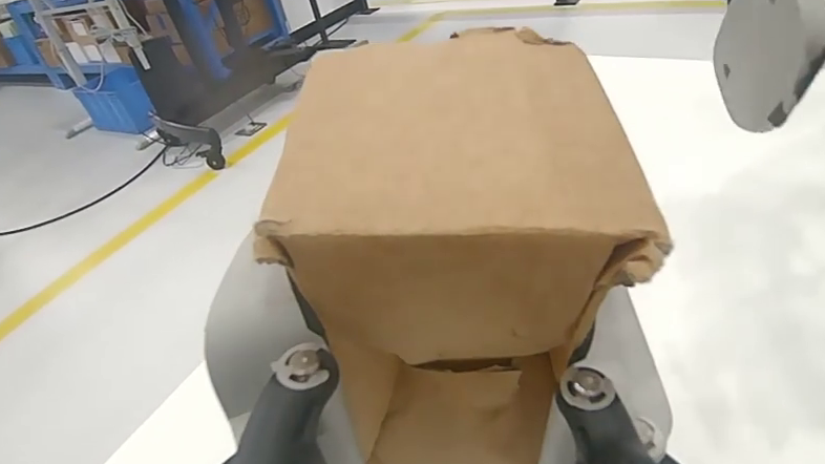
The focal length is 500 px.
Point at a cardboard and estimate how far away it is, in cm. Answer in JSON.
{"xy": [458, 201], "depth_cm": 7.9}
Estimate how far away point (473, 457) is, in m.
0.12
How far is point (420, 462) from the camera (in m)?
0.12
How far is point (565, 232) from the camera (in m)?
0.07
